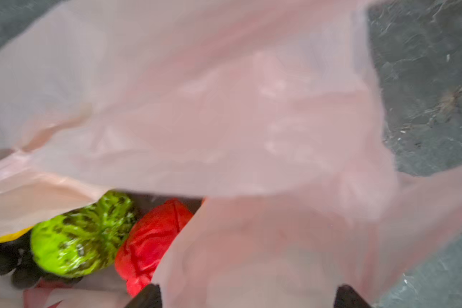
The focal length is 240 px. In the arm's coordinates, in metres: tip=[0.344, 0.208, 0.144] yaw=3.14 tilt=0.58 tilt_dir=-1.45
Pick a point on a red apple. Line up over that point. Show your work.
Red apple: at (152, 244)
Where the gripper would land: (257, 231)
Offset right in the picture ≈ -0.072 m
Offset up in the picture ≈ 0.002 m
Picture right, in the arm's axes = (cos(yaw), sin(yaw)) = (cos(3.14), sin(3.14)) = (-1.000, 0.002)
Picture up, in the arm's axes = (-sin(yaw), cos(yaw)) = (-0.002, -1.000)
Move = offset right * picture right + offset up * picture up = -0.072 * (-1.000, 0.002) + 0.002 * (-0.002, -1.000) = (0.072, -0.002) m
New position = tip + move = (0.344, 0.208) + (0.072, -0.002) = (0.416, 0.206) m
Distance to move = sqrt(0.072^2 + (-0.002)^2) = 0.072 m
Lined up to begin with (within 0.02 m)? 0.072 >= 0.02, so no
